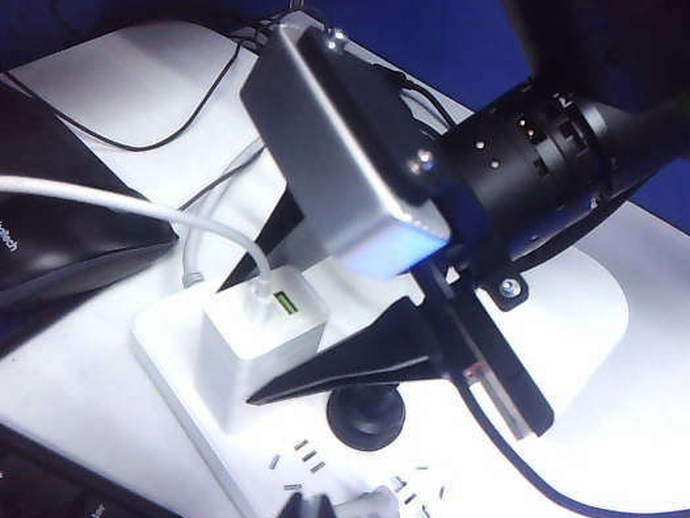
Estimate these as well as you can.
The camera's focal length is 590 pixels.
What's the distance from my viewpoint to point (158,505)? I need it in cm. 26.0 cm
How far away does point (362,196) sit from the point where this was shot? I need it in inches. 5.4 in
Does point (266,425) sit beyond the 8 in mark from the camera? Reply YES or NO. YES
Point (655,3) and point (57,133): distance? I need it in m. 0.360 m
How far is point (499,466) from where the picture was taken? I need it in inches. 11.5 in
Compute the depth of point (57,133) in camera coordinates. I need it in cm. 40.0 cm
